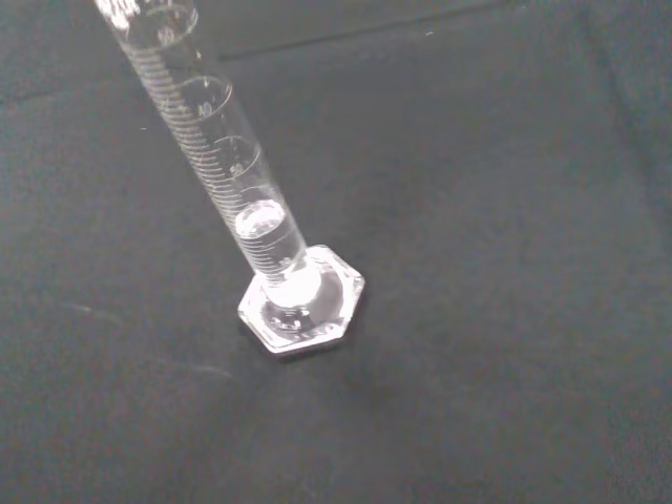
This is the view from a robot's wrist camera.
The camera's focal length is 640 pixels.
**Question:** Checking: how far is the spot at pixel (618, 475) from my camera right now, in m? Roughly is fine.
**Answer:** 0.23 metres or so.

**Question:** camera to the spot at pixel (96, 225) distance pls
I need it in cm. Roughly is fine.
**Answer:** Roughly 39 centimetres from the viewpoint.

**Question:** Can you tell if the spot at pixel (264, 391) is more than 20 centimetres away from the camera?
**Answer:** yes

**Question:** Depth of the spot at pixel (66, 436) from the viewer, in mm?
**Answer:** Approximately 303 millimetres.

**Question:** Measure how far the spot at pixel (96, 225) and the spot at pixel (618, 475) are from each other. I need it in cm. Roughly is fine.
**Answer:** My estimate is 31 centimetres.

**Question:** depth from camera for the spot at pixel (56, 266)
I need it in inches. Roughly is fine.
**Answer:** 15 inches from the camera.

